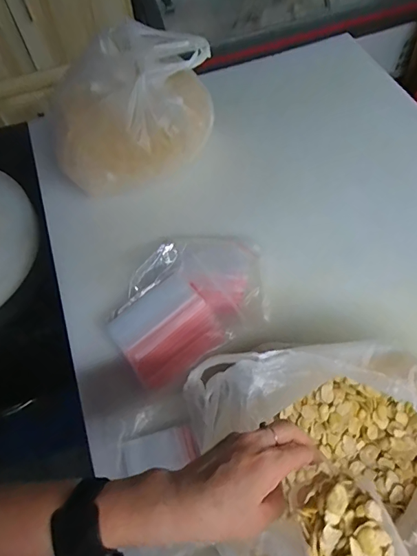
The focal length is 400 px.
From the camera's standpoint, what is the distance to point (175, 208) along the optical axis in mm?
755

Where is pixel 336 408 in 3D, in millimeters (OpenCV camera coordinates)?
(156, 158, 480)

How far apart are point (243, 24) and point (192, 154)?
115.4cm

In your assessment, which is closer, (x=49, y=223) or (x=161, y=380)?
(x=161, y=380)

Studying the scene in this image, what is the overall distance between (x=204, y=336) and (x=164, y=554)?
0.891 ft

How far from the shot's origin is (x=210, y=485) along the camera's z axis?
311 millimetres

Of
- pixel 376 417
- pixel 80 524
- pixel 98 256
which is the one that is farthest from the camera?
pixel 98 256

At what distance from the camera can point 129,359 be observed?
1.861 feet

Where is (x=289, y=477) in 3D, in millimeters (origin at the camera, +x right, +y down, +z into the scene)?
(69, 171, 339)

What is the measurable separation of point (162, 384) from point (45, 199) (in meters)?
0.43

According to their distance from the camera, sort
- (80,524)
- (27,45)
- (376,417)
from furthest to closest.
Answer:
(27,45) > (376,417) > (80,524)

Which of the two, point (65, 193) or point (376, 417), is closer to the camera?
point (376, 417)

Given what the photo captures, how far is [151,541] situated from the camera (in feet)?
0.97

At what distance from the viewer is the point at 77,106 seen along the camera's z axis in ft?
2.19

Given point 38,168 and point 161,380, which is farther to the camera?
point 38,168

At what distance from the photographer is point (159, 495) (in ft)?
1.02

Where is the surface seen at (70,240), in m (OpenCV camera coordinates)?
(-0.239, -0.065, 0.686)

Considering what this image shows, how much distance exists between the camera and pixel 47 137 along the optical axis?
0.77 metres

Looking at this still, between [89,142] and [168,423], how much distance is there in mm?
467

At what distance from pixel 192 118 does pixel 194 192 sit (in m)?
0.17

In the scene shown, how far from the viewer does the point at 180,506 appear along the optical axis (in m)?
0.30

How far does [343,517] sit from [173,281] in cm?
39.8

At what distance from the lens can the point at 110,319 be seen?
612 millimetres
